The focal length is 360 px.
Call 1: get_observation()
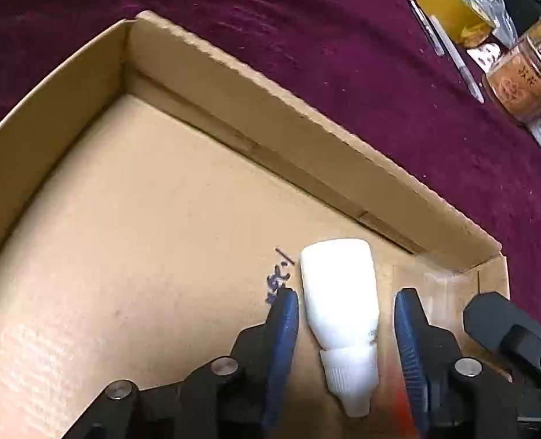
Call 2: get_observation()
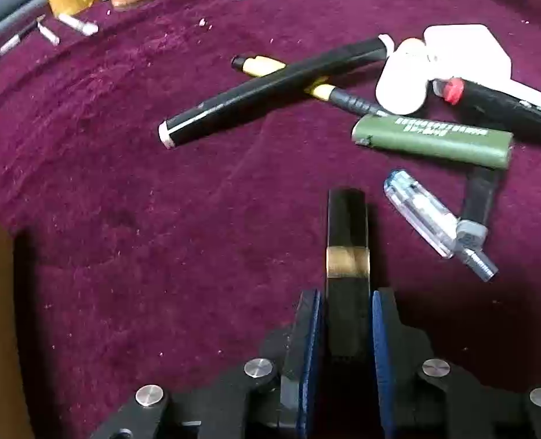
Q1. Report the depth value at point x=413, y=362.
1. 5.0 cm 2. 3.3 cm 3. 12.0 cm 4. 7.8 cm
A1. 4

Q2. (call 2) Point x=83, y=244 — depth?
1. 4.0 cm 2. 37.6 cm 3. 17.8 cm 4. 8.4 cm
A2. 3

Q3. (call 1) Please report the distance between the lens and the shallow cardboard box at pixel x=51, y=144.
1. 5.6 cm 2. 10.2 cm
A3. 2

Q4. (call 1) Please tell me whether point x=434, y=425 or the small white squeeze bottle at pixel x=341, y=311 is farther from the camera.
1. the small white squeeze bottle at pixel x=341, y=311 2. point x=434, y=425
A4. 1

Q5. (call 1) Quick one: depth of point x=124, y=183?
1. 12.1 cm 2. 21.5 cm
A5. 1

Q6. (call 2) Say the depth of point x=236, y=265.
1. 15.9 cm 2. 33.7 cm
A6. 1

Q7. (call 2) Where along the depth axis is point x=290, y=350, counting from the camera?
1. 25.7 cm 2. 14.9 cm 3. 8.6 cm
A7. 3

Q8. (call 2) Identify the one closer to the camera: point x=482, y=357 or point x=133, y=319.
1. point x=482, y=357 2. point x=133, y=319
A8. 1

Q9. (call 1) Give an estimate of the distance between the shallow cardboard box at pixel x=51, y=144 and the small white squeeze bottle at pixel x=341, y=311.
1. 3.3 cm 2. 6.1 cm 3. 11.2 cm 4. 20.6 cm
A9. 3

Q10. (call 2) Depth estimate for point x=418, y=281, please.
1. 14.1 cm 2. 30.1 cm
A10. 1

